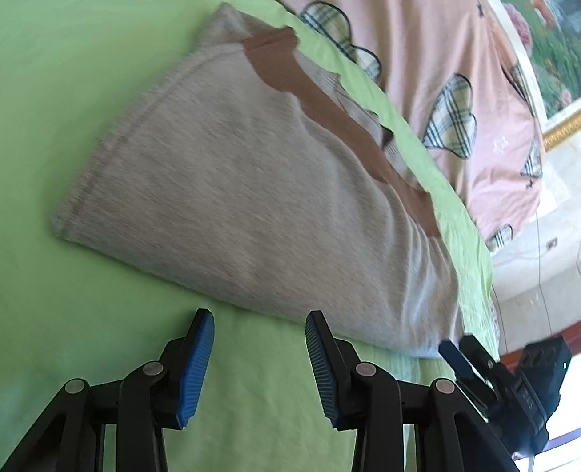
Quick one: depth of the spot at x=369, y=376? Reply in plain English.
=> It's 2.9in away.
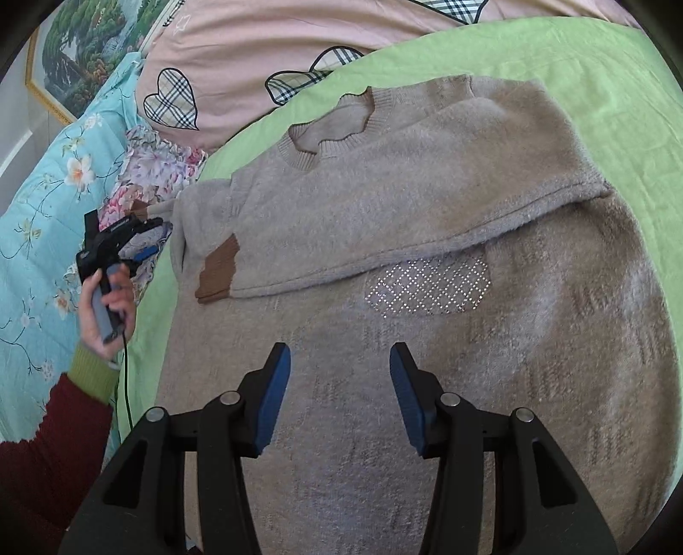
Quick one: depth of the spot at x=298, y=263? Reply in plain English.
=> It's 8.9in away.
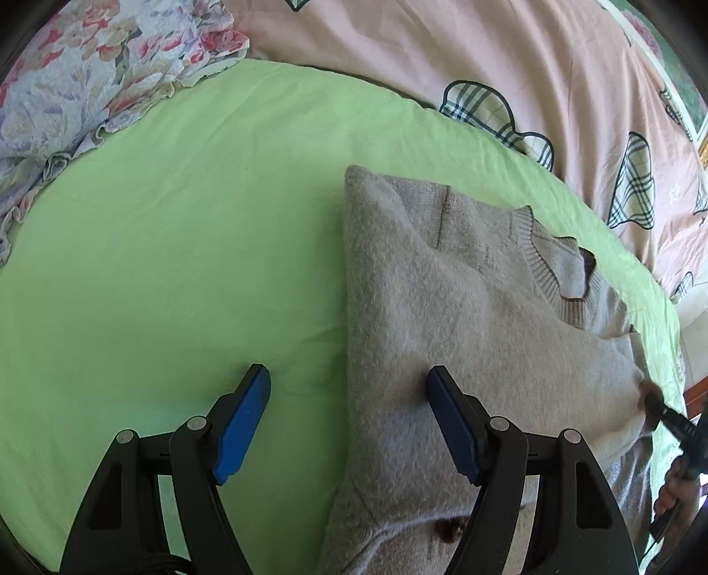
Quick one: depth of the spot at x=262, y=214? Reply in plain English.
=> It's 5.7in away.
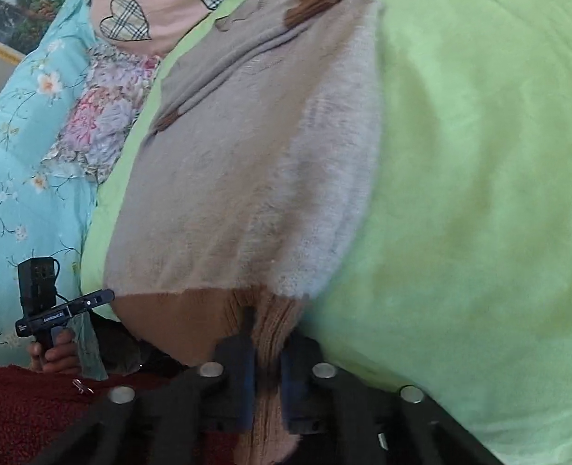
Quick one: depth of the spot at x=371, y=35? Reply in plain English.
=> It's 5.5in away.
